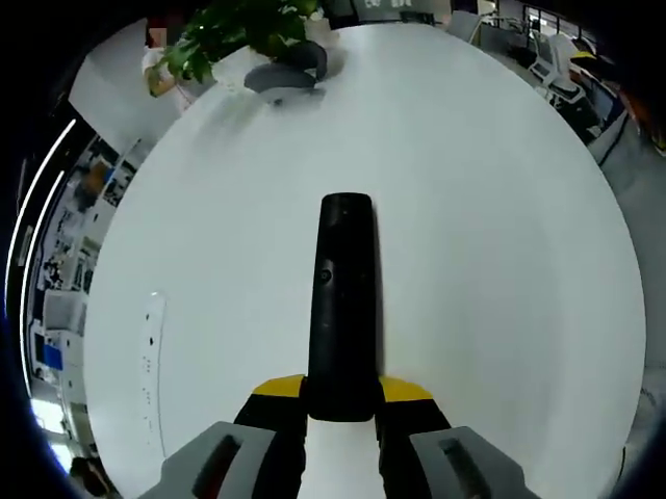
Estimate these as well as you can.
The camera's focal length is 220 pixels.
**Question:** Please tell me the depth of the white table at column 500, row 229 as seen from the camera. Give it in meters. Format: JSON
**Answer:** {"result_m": 0.136}

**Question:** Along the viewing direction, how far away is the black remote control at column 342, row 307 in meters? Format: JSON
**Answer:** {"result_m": 0.118}

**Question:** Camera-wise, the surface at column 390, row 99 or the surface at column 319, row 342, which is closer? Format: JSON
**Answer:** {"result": "surface at column 319, row 342"}

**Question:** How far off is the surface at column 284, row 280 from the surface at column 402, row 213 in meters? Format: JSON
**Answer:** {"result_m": 0.101}

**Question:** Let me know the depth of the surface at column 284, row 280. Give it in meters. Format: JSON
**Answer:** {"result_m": 0.161}

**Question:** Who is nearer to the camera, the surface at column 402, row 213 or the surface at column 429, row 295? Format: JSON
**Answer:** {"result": "surface at column 429, row 295"}

